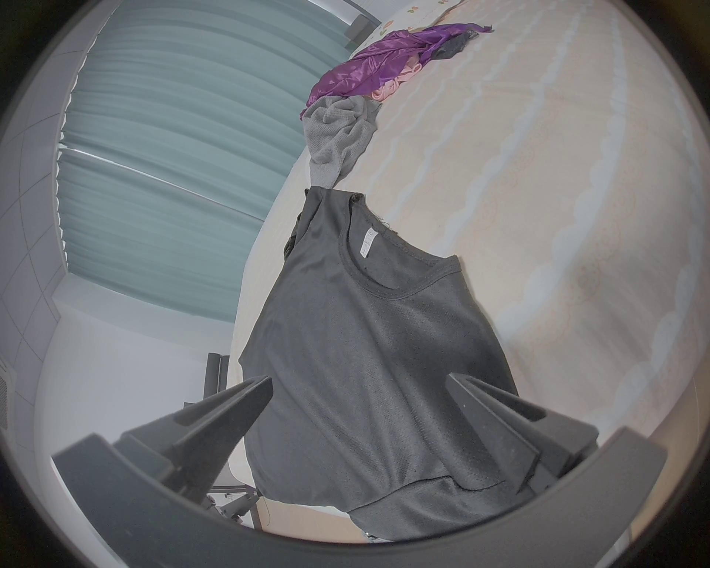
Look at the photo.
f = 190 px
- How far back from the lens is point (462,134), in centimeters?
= 14.5
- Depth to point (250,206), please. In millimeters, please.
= 1483
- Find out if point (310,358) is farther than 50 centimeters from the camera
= No.
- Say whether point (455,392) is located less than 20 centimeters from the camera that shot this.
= Yes.
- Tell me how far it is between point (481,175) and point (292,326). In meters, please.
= 0.325
